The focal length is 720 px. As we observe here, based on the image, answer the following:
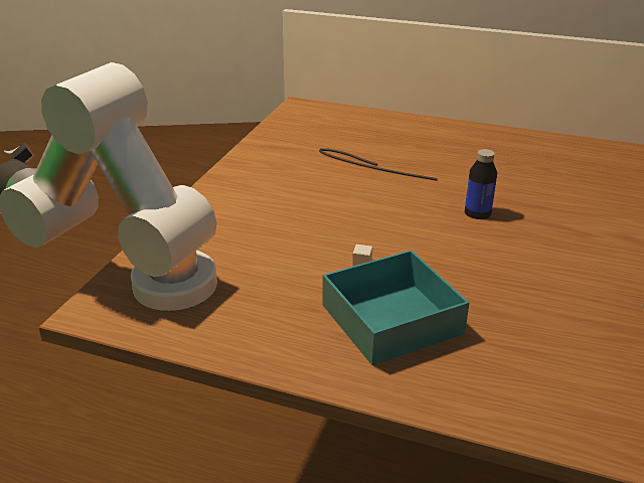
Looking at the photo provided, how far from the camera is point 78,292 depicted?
1.162 metres

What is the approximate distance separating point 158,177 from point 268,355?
311 millimetres

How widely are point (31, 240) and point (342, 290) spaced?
498 millimetres

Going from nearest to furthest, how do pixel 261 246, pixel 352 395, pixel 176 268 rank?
pixel 352 395
pixel 176 268
pixel 261 246

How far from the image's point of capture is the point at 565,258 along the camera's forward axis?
4.116 ft

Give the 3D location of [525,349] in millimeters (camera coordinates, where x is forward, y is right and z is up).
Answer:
(1051, 295, -157)

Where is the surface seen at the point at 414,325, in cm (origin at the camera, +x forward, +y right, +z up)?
(101.8, 12.9, -11.8)

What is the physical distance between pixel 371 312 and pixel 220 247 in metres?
0.318

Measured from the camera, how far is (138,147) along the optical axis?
1061 mm

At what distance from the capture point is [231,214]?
137.4 centimetres

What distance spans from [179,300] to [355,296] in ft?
0.905

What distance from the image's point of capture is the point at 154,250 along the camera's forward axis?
106.8 cm

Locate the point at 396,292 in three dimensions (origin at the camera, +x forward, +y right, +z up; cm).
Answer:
(116.2, 12.0, -8.2)

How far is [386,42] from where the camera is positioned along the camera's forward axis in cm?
173.2

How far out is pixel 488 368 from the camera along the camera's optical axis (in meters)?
1.016

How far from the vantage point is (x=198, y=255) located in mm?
1192

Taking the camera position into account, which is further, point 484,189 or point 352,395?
point 484,189

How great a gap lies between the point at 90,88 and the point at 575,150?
3.542 feet

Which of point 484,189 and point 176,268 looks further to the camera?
point 484,189

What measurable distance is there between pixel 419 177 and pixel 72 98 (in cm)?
74.8

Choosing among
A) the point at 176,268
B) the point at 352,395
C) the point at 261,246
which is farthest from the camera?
the point at 261,246

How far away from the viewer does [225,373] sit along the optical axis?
3.291ft
